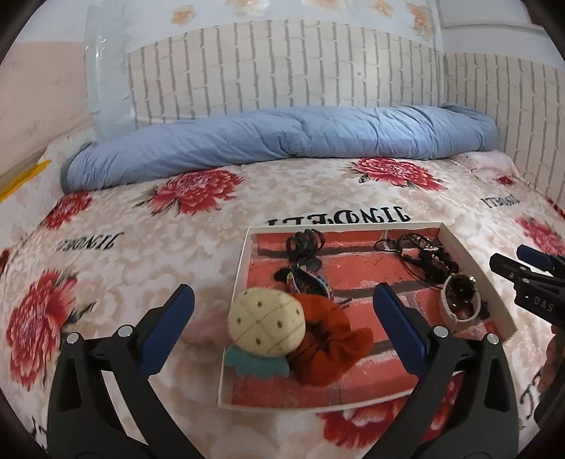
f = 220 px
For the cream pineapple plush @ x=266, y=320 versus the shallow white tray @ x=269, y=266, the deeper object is the shallow white tray.
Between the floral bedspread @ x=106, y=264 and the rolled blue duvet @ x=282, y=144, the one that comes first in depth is the floral bedspread.
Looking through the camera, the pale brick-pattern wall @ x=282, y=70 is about eighty-five centimetres away.
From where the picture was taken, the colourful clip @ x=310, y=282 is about twenty-three centimetres away.
